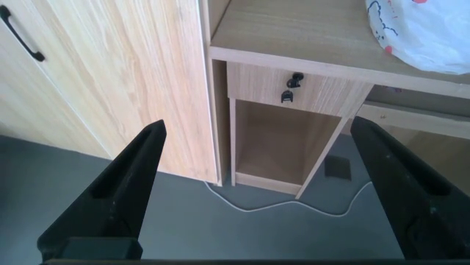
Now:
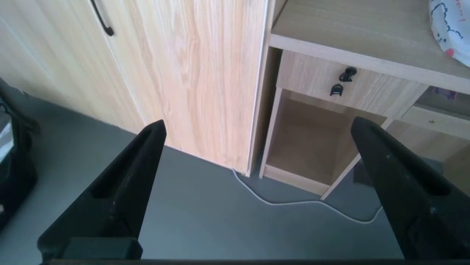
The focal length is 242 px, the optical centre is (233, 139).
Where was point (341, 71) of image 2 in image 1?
[289, 78]
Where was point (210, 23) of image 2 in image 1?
[145, 41]
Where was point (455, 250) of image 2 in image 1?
on the gripper
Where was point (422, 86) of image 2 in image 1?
[368, 85]
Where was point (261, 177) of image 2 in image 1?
[234, 184]
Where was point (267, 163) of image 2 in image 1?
[237, 171]
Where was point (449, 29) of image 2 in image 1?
[385, 27]
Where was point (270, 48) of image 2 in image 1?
[214, 60]
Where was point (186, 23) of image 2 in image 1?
[120, 42]
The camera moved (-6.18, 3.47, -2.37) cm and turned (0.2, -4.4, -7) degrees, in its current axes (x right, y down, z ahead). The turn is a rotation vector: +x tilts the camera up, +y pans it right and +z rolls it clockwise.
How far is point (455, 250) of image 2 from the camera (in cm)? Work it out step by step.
Same point in image 1: it moves with the camera, so can't triangulate
Estimated depth ≈ 6.8 cm
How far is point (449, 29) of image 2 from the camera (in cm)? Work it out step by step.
Same point in image 1: (385, 27)
Lens distortion: small
With the camera's turn undone = (385, 27) rotated by (-0.2, 4.4, 7) degrees = (425, 43)
Disparity in x = 425 − 449 = -24 px
Pixels from centre = 425 − 233 = 192 px
Depth = (focal length × move right − pixels from centre × move ahead) / disparity = (242 × (-6.18) − 192 × (-2.37)) / (-24) = (-1495.56 − (-455.04)) / (-24) = -1040.52 / (-24) = 43.4 cm
